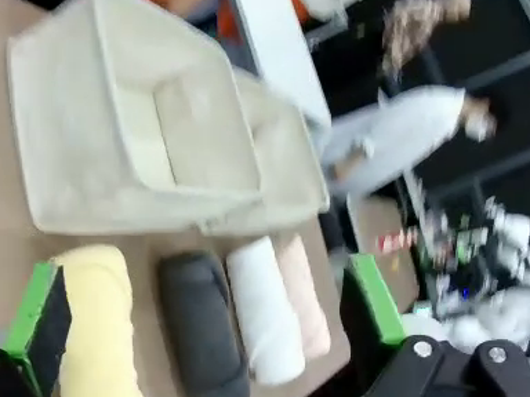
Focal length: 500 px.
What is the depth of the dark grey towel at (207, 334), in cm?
59.4
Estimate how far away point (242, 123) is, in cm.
67.9
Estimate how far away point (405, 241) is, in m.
2.538
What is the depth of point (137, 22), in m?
0.565
